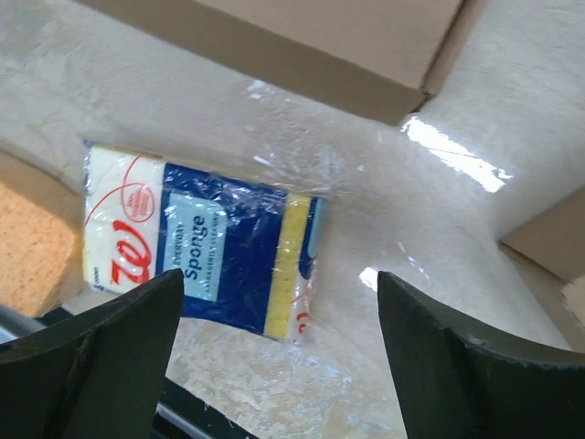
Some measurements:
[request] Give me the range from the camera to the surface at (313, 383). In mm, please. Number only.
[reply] 223
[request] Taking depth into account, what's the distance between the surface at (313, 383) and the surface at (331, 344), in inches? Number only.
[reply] 1.2
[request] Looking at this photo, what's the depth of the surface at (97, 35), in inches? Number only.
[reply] 7.8
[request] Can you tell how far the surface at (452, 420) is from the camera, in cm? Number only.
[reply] 7.9
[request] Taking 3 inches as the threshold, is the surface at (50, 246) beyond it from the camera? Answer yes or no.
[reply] Yes.
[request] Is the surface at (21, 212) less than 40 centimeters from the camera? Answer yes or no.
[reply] Yes.
